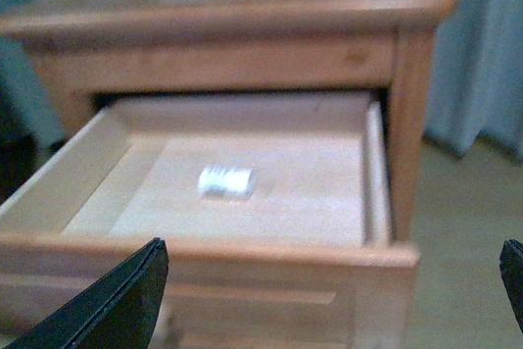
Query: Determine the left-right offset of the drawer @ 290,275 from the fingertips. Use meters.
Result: Left by 0.015 meters
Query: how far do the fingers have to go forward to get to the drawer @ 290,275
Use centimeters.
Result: 12.1 centimeters
